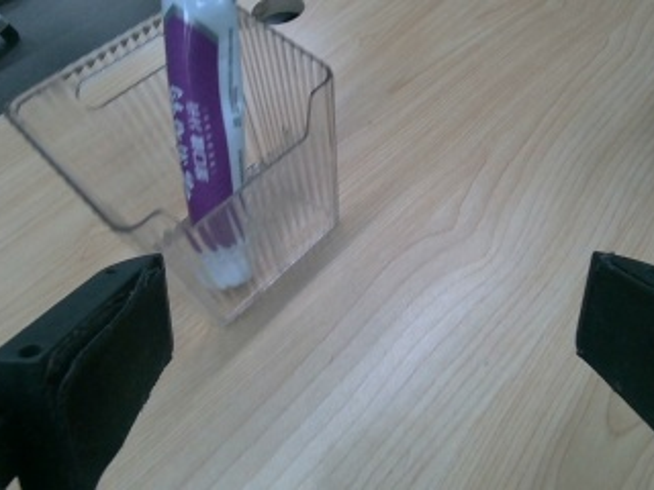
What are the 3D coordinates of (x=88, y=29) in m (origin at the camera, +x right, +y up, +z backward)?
(-0.859, 0.779, -1.574)

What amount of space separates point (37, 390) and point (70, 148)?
182 millimetres

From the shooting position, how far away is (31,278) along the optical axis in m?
0.274

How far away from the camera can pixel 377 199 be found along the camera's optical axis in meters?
0.281

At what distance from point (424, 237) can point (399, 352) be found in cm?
7.2

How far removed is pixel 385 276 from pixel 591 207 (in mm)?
131

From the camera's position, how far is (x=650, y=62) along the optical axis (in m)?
0.324

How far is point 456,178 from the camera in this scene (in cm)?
28.4

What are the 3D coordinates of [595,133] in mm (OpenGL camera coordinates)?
(179, 74, -293)

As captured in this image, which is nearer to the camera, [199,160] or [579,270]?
[199,160]

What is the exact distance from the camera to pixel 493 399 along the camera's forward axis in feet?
0.693

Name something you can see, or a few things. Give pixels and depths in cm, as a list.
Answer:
- tube [203, 131]: 20.6 cm
- box [295, 174]: 20.5 cm

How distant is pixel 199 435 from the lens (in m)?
0.215

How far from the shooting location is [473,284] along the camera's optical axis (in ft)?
0.799

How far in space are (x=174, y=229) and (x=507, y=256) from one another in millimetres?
181

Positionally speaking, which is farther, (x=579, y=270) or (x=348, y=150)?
(x=348, y=150)

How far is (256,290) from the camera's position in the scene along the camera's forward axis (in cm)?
24.4

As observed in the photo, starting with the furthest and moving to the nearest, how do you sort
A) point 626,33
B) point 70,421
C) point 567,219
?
1. point 626,33
2. point 567,219
3. point 70,421
